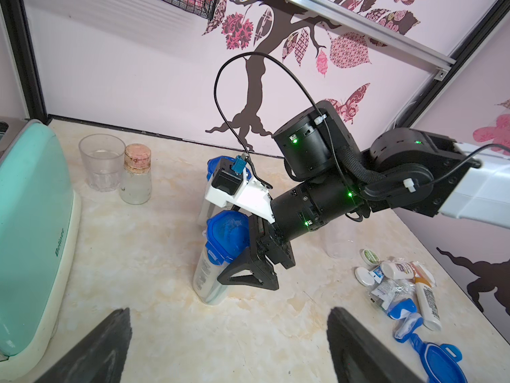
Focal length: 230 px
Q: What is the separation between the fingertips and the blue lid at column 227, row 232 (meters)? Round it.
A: 0.23
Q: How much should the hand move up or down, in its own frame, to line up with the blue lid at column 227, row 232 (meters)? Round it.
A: 0.10 down
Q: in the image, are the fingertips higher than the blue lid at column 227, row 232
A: no
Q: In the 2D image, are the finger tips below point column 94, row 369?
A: no
